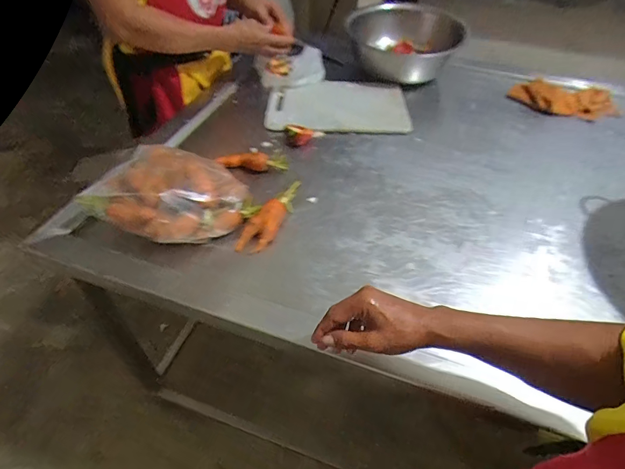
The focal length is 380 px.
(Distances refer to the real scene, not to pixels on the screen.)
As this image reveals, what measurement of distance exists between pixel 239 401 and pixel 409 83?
957 millimetres

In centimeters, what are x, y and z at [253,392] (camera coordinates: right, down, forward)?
(-15.6, 41.7, 99.6)

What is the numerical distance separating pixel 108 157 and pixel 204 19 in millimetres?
1259

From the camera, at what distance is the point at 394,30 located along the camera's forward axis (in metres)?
1.342

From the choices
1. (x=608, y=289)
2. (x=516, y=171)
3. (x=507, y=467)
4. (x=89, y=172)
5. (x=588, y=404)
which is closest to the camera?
(x=588, y=404)

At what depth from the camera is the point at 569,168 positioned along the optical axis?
0.779m

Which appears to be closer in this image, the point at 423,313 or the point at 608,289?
the point at 423,313

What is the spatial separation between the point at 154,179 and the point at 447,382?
0.530 m

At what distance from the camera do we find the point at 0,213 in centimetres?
156.0

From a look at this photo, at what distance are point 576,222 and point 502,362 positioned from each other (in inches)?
17.59

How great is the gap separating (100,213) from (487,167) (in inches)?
28.73

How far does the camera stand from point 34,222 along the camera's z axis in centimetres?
160.5

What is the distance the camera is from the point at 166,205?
0.576 meters

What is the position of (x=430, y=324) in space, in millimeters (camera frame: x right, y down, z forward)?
(127, 97, 406)

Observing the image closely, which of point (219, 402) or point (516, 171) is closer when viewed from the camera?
point (516, 171)

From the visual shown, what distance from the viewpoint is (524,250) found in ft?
2.145

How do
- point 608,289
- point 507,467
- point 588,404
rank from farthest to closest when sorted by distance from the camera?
point 507,467 > point 608,289 > point 588,404

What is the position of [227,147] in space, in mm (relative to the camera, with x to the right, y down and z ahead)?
(-244, -250, 1080)

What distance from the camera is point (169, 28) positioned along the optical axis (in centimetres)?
82.1

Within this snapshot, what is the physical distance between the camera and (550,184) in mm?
755

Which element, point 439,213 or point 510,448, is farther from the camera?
point 510,448

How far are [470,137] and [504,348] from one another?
59.1 cm

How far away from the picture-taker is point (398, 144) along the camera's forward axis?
82.2 cm
